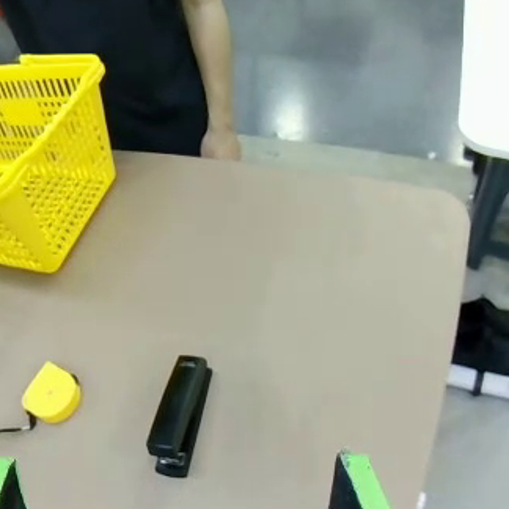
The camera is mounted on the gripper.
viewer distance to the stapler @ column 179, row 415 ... 52.6 cm
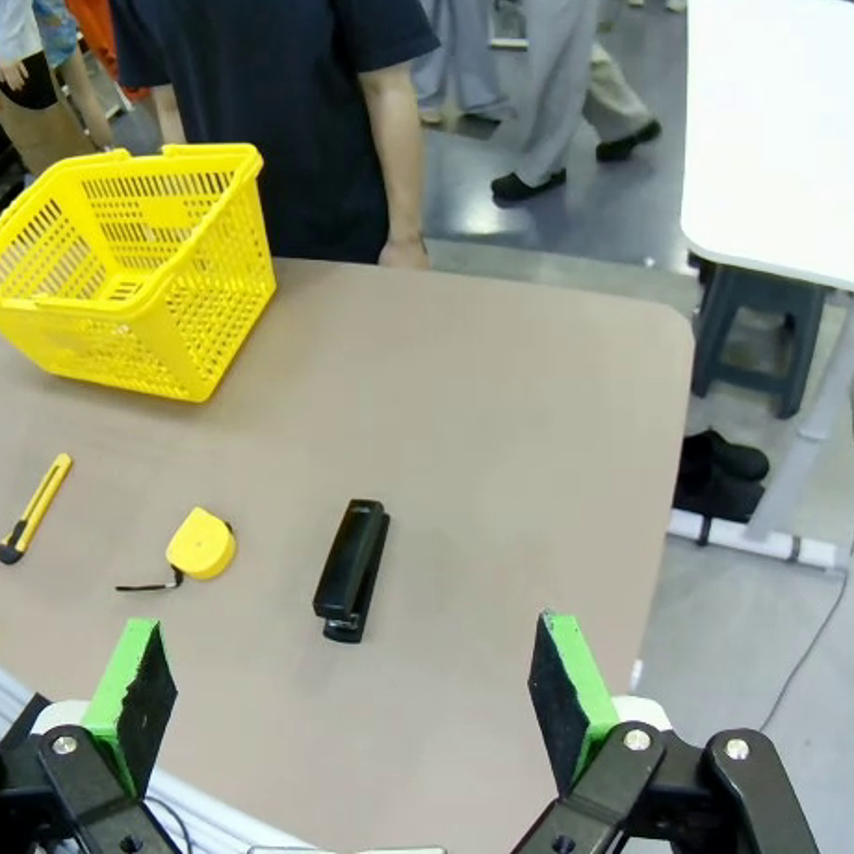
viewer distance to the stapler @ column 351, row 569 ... 52.8 cm
